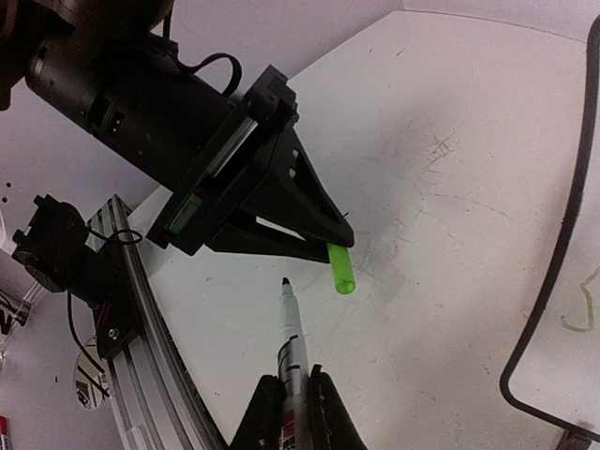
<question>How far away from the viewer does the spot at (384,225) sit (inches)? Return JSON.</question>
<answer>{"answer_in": 11.2}</answer>
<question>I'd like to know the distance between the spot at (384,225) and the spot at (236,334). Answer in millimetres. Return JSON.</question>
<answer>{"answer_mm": 167}</answer>
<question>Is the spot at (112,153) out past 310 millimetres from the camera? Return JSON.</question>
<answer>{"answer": true}</answer>
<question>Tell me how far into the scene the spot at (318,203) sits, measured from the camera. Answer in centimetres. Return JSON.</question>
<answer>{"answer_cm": 18.6}</answer>
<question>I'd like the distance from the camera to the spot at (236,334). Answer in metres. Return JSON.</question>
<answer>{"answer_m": 0.281}</answer>
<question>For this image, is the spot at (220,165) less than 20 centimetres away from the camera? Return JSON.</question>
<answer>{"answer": true}</answer>
